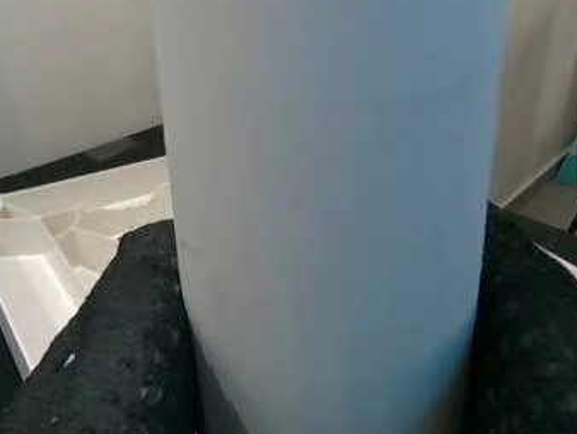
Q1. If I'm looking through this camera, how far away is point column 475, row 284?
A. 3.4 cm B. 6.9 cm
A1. B. 6.9 cm

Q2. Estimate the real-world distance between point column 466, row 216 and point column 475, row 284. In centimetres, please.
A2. 0.9 cm

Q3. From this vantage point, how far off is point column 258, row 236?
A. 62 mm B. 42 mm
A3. A. 62 mm

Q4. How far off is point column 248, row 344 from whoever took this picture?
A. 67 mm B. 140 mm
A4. A. 67 mm

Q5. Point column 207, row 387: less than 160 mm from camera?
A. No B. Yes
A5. B. Yes

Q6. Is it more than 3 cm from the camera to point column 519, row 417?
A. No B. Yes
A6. B. Yes

